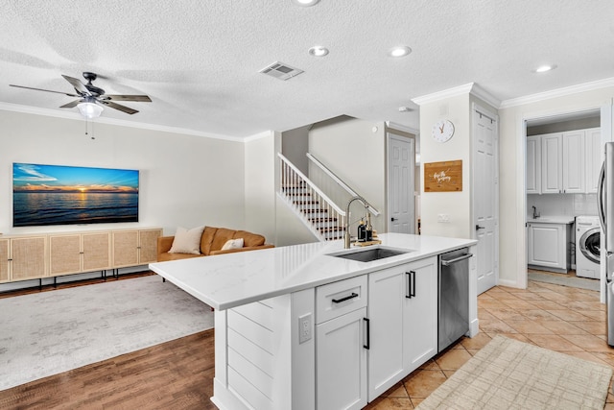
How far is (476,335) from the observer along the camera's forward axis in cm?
284

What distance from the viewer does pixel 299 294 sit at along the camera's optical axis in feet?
4.72

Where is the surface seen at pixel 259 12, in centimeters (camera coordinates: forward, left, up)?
(232, 34, 138)

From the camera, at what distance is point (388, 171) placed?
5801 millimetres

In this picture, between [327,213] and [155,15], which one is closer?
[155,15]

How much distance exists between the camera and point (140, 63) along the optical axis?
3166mm

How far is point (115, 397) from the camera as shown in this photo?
2.03 m

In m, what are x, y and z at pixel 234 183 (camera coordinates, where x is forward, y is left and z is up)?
(6.98, 1.57, 0.46)

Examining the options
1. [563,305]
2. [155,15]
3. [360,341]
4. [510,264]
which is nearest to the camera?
[360,341]

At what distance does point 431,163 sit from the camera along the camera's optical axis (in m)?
4.12

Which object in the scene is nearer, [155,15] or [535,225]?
[155,15]

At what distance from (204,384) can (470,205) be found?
3.31 m

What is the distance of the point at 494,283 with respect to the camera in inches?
172

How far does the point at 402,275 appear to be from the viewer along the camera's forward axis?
2041 millimetres

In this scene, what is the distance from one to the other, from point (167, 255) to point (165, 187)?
1.68 m

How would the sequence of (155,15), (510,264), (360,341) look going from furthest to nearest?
(510,264) → (155,15) → (360,341)

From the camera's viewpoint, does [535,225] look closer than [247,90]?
No

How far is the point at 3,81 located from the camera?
361 centimetres

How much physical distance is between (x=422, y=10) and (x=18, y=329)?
180 inches

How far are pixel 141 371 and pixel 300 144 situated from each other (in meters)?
6.04

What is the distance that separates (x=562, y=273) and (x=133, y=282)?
6697 mm

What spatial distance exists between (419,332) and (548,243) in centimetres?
424

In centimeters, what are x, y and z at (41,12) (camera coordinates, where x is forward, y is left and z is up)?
(230, 190, 137)
